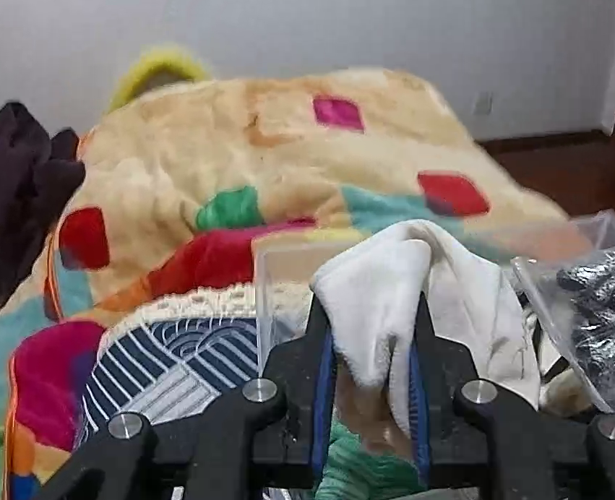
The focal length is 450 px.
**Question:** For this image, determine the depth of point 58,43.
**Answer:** 1.2 metres

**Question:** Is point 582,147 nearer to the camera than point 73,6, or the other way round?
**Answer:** Point 73,6

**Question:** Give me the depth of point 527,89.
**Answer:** 1.7 metres

